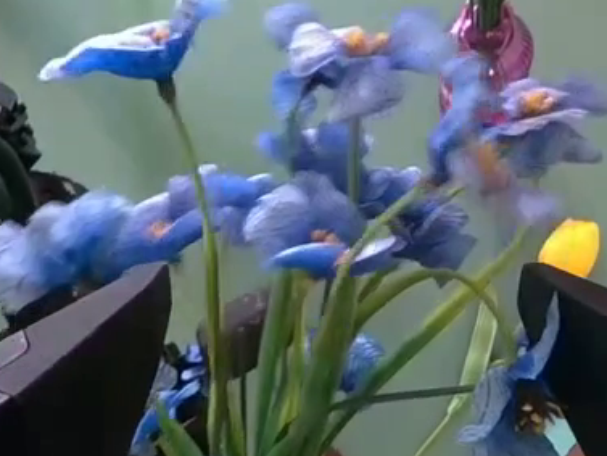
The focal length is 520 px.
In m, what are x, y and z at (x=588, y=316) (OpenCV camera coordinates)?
(0.047, 0.015, 0.086)

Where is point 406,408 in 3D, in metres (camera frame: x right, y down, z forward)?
(0.077, 0.135, 0.397)

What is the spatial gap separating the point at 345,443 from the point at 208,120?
31.3cm

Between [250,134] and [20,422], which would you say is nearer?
[20,422]

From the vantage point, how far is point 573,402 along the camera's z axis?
0.301ft

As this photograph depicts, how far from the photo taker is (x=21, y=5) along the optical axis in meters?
0.624

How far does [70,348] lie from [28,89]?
0.626 meters

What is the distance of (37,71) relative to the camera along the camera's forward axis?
0.594 meters

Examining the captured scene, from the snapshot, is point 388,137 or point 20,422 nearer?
point 20,422

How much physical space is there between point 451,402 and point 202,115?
338 mm

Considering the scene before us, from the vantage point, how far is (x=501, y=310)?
37.0cm

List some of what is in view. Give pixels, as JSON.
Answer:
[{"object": "blue blooms", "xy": [327, 215]}]

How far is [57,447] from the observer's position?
0.218ft

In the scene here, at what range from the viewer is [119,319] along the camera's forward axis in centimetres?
8.2

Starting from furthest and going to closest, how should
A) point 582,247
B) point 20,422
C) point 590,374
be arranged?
point 582,247
point 590,374
point 20,422

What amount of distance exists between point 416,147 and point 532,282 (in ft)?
1.110

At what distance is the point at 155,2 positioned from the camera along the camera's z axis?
55.3cm

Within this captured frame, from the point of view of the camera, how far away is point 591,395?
0.285ft
